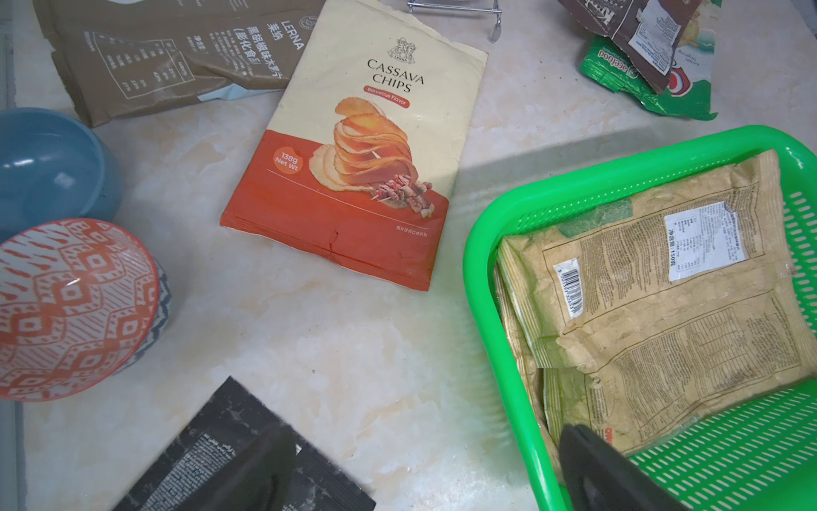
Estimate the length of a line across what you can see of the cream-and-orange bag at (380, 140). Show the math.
Physical size: about 18.7 cm
Edge pixels: (278, 106), (457, 166)
Apparent size = sqrt((457 - 278)^2 + (166 - 106)^2) = 189 px
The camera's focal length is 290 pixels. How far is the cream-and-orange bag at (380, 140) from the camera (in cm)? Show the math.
Distance = focal length * physical size / apparent size = 290 * 18.7 / 189 = 28.7 cm
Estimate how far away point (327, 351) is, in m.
0.255
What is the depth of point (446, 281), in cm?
28.5
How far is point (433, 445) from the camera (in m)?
0.251
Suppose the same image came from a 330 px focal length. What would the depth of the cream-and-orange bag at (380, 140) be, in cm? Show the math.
Distance = focal length * physical size / apparent size = 330 * 18.7 / 189 = 32.7 cm
